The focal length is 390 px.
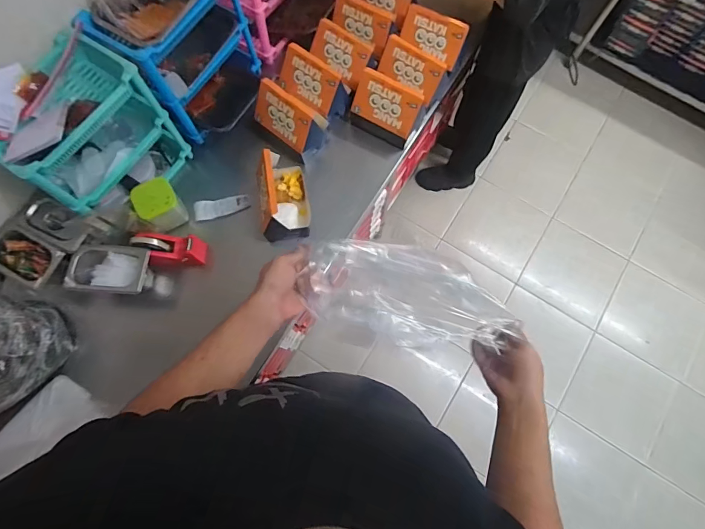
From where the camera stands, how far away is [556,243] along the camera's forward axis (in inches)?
72.60

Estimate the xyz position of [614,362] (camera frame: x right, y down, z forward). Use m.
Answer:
(1.132, 0.424, 1.684)

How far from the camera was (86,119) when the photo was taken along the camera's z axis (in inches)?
30.42

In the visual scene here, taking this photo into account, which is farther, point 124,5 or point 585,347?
point 585,347

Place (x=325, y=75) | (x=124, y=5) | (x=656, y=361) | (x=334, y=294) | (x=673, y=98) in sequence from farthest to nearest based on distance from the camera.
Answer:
1. (x=673, y=98)
2. (x=656, y=361)
3. (x=325, y=75)
4. (x=124, y=5)
5. (x=334, y=294)

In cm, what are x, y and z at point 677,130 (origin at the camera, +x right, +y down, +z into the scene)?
(159.4, -65.7, 191.1)

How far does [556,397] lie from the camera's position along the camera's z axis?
1.71 metres

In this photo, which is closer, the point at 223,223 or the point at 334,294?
the point at 334,294

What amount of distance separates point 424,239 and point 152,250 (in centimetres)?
123.8

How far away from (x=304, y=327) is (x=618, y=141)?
1.77 meters

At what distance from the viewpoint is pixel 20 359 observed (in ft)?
2.70

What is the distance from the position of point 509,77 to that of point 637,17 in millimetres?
1025

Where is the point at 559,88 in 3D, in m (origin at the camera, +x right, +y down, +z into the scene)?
(1.013, -0.859, 1.907)

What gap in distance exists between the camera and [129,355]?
100.7 centimetres

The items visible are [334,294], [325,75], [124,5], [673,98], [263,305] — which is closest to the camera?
[263,305]

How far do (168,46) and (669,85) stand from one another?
2.33 meters

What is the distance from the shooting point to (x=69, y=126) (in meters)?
0.75

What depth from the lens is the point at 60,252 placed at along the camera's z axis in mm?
901

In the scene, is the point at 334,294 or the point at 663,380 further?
the point at 663,380

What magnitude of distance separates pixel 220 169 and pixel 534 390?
1012mm

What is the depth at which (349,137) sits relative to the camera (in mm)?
1152

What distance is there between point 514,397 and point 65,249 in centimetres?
98.5

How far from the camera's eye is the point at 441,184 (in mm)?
1886
